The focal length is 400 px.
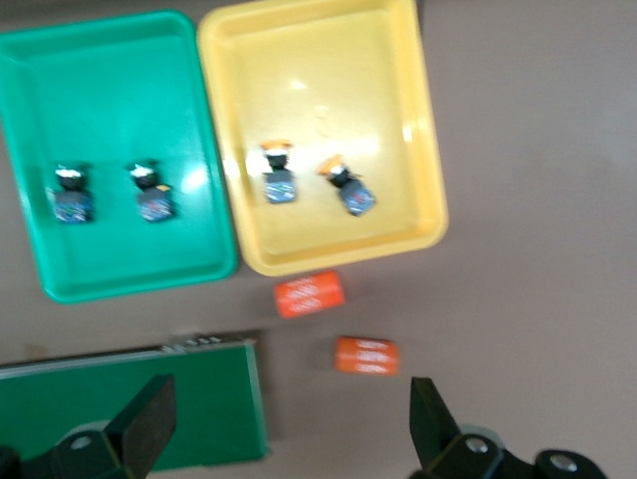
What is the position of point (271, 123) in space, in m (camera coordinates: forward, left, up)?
(0.525, 0.062, 0.152)

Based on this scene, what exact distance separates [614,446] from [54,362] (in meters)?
0.817

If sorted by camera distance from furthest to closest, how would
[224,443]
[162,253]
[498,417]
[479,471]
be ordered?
1. [498,417]
2. [162,253]
3. [224,443]
4. [479,471]

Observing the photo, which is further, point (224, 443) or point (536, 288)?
point (536, 288)

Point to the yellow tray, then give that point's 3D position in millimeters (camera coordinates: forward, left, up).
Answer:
[331, 74], at (520, -17, 214)

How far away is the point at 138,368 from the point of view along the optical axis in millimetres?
485

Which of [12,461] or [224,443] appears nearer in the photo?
[12,461]

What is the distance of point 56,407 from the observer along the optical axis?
488 millimetres

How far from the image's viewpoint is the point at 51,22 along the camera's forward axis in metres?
0.504

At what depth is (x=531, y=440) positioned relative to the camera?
1.910 ft

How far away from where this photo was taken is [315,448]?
57.6 cm

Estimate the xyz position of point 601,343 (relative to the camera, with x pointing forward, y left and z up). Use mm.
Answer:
(569, -408, -150)

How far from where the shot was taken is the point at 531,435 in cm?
58.2

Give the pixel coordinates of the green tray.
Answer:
[114, 105]

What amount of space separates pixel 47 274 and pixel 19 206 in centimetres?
10.0

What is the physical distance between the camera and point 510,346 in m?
0.566

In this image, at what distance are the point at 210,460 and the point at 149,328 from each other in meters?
0.189

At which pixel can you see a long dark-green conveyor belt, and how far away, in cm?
(212,405), 49.5 cm

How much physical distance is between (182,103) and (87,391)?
37.6 cm

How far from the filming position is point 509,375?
0.571 metres
